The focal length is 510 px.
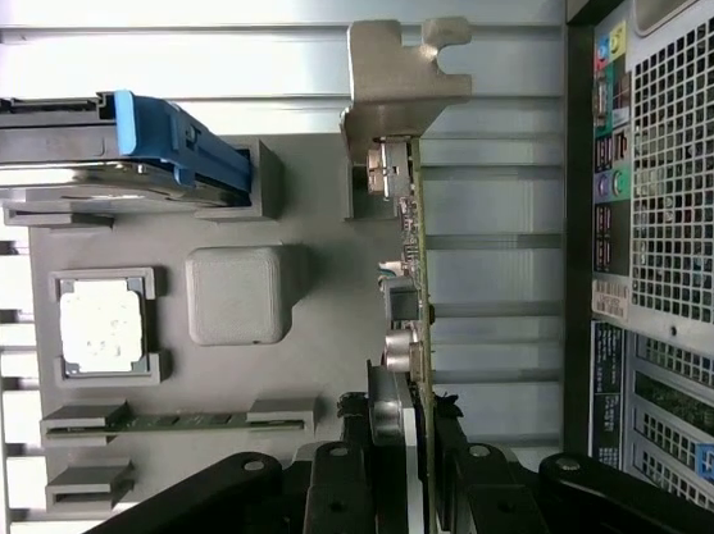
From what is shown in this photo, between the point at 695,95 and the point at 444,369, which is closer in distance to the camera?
the point at 695,95

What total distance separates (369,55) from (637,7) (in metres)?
0.179

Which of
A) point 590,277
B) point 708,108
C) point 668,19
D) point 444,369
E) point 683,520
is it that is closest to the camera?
point 683,520

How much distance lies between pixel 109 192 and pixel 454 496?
0.473ft

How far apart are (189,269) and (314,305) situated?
0.465 ft

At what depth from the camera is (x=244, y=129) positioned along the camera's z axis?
285mm

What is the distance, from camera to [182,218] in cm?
28.4

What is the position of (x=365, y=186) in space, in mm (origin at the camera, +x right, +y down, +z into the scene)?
(5, -44, 272)

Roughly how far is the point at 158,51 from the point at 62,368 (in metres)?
0.183

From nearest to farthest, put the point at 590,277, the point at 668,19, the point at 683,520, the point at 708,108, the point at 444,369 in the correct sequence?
the point at 683,520
the point at 708,108
the point at 668,19
the point at 590,277
the point at 444,369

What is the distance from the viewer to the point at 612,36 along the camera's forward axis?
24.3 cm

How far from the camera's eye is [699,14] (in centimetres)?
17.9

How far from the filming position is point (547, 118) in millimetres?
279

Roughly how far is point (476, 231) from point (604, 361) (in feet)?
0.332

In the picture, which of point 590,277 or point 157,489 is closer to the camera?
point 590,277

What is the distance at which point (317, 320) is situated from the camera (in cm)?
28.5

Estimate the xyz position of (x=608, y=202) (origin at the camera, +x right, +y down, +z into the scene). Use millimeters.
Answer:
(127, -33, 251)

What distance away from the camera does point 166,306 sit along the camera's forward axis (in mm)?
285

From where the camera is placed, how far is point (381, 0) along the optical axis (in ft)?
0.912

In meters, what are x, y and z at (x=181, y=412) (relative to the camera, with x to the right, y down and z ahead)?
(-0.099, 0.083, 0.288)

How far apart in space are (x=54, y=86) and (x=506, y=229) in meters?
0.269

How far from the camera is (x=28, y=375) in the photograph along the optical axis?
298mm

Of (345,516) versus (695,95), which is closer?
(345,516)
